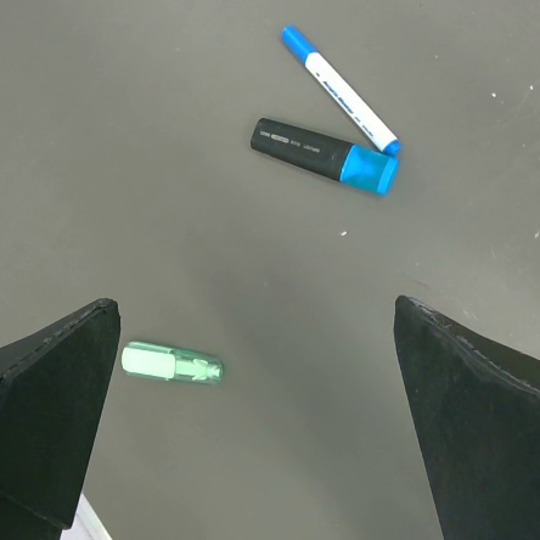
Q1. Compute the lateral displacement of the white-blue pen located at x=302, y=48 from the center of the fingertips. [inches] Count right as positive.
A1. +1.3

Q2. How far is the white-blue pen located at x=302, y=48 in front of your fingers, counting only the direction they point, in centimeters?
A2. 24.7

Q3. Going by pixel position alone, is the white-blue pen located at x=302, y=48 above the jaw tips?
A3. yes

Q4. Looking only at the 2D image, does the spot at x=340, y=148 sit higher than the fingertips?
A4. yes

